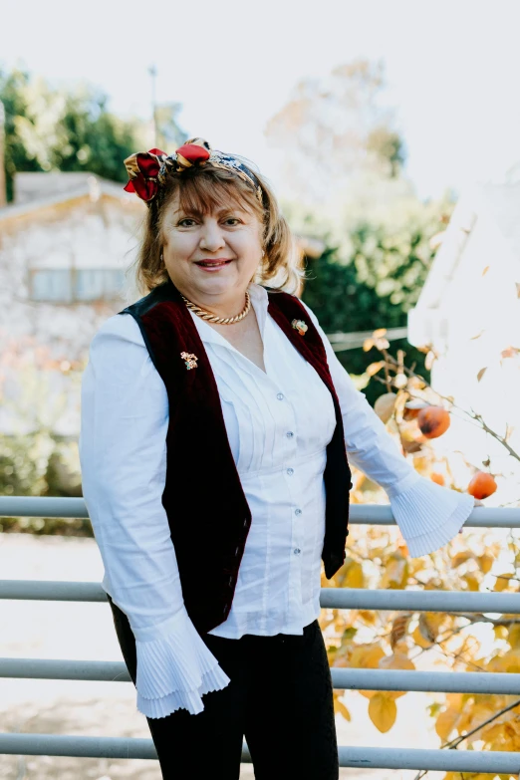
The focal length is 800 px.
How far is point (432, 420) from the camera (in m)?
1.706
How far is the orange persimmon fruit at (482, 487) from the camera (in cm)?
160.7
